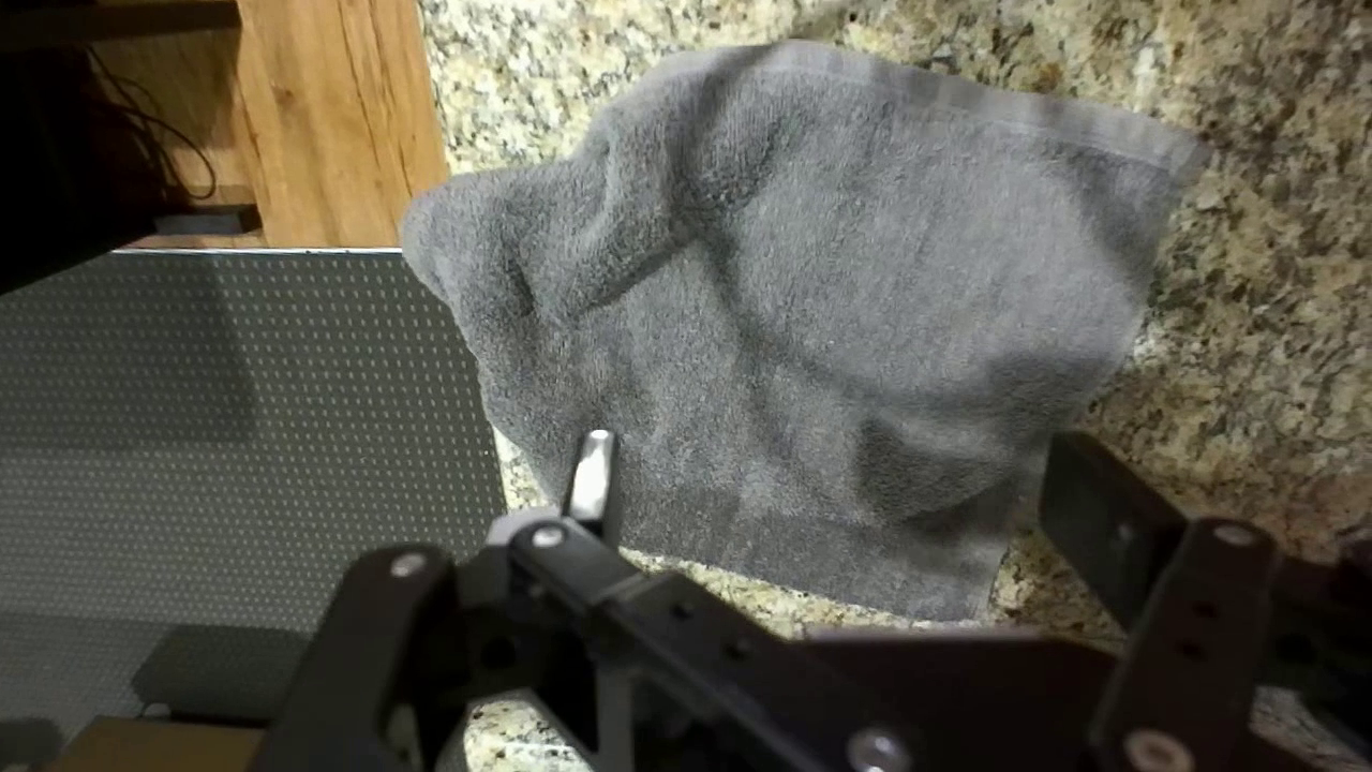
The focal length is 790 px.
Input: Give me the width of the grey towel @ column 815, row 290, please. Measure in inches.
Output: Around 14 in, I'd say.
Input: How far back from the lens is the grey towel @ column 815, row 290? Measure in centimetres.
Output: Depth: 37 cm.
